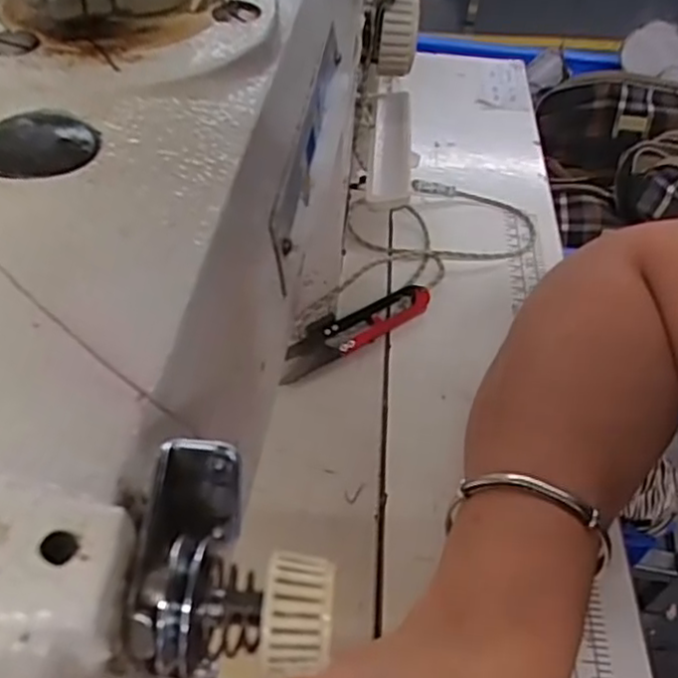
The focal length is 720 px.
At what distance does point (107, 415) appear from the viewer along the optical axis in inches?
3.92

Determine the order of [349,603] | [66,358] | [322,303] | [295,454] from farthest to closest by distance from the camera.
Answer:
[322,303] → [295,454] → [349,603] → [66,358]

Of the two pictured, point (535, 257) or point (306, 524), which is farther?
point (535, 257)

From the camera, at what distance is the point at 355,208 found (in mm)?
467

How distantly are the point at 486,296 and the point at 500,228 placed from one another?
2.44 inches

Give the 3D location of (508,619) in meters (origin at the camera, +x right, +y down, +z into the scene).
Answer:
(0.057, 0.094, 0.240)

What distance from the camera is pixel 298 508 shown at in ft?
1.086

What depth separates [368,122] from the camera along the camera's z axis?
415mm

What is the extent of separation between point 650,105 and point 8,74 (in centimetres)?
61.9

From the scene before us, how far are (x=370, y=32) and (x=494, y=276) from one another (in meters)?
0.163

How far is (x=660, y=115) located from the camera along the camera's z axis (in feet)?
2.100

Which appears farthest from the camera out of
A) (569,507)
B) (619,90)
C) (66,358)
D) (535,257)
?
(619,90)

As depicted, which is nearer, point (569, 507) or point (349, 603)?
point (569, 507)

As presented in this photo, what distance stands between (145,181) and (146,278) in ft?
0.077

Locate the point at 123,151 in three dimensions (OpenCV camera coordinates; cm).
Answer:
(-4.0, -3.5, 13.3)

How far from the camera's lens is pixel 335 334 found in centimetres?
39.7

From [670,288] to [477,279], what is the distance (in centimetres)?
13.8

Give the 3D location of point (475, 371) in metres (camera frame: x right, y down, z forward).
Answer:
(0.075, 0.018, 0.393)

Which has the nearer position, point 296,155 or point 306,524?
point 296,155

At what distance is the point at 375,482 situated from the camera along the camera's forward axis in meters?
0.343

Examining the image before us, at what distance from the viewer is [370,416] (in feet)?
1.210

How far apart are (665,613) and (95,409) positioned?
1.116 m

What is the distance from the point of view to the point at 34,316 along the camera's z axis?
3.97 inches
